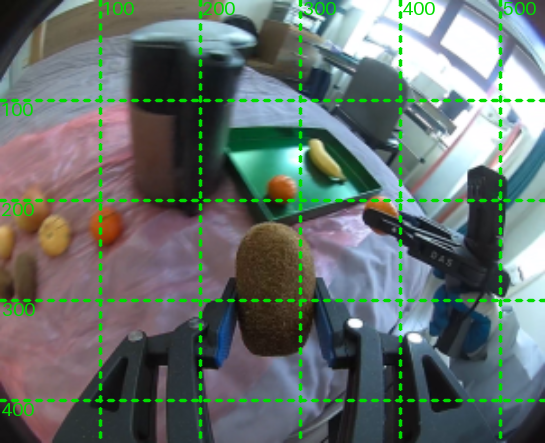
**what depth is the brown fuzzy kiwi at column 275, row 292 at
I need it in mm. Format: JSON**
{"result_mm": 89}

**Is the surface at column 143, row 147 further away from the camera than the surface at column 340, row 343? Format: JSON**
{"result": true}

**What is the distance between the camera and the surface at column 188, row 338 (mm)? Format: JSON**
{"result_mm": 65}

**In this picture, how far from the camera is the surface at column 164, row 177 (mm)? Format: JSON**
{"result_mm": 229}

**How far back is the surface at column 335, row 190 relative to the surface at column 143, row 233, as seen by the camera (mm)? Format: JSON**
{"result_mm": 172}

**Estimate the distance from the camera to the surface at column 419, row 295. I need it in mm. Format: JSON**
{"result_mm": 360}

